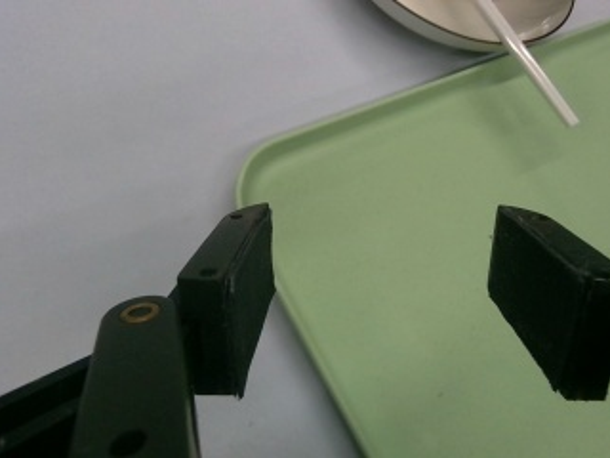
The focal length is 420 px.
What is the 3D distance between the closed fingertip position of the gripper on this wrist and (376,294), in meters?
0.092

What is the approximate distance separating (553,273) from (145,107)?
0.198 meters

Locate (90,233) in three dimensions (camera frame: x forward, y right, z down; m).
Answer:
(0.187, -0.092, 0.002)

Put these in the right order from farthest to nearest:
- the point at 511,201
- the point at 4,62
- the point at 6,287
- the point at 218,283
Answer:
the point at 511,201 > the point at 4,62 > the point at 6,287 > the point at 218,283

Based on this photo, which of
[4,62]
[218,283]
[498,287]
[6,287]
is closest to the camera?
[218,283]

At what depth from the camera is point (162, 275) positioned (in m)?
0.187

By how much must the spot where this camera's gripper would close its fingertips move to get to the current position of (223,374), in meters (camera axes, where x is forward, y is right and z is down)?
(-0.032, -0.035, 0.025)

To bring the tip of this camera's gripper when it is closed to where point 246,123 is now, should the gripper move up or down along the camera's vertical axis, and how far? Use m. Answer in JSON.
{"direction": "up", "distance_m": 0.057}

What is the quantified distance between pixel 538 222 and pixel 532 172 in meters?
0.180

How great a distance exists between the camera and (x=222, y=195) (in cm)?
20.4

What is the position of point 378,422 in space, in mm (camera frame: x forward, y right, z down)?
(176, 32, 84)

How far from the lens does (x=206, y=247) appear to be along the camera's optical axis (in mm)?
86

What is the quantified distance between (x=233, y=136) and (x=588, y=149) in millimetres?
230

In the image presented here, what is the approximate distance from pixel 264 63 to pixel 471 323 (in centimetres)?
17.9

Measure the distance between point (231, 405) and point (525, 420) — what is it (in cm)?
13.7

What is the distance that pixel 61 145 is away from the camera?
0.648ft

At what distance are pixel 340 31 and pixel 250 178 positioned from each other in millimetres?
121

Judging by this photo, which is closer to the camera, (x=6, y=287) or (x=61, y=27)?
(x=6, y=287)

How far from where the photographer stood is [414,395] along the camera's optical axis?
183 millimetres

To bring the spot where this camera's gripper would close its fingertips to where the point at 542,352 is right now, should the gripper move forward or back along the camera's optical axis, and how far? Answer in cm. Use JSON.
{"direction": "back", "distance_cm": 3.0}

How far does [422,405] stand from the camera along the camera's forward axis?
0.182 metres

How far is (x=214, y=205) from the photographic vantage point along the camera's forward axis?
0.202 m

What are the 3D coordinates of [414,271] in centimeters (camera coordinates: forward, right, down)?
(20.4, 5.5, 2.2)

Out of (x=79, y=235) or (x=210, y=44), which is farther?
(x=210, y=44)

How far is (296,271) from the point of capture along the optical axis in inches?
7.59

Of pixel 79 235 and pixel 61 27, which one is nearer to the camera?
pixel 79 235

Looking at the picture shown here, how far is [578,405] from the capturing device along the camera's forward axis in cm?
19.6
